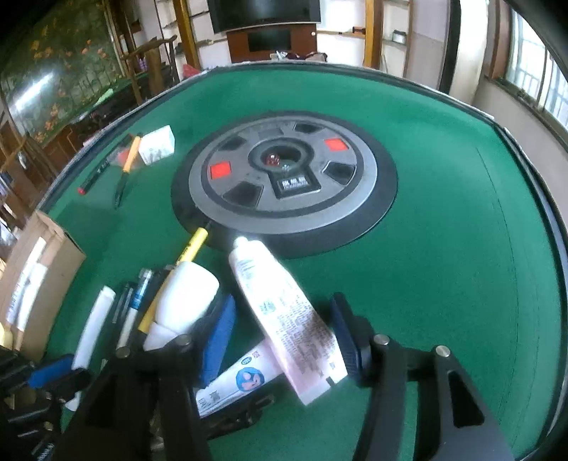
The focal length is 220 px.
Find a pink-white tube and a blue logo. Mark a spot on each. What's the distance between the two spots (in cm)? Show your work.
Pink-white tube: at (284, 312), depth ≈ 11.1 cm
Blue logo: at (245, 379), depth ≈ 9.8 cm
Difference in the image plane ≈ 4.2 cm
Depth difference = 11.1 - 9.8 = 1.3 cm
Distance = √(difference in the image plane² + depth difference²) = √(4.2² + 1.3²) = 4.4 cm
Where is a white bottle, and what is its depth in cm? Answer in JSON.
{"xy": [185, 298], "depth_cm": 10.0}
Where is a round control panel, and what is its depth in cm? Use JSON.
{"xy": [284, 177], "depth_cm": 18.9}
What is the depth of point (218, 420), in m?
0.081
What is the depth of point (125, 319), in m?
0.116
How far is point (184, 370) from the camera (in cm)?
5.9
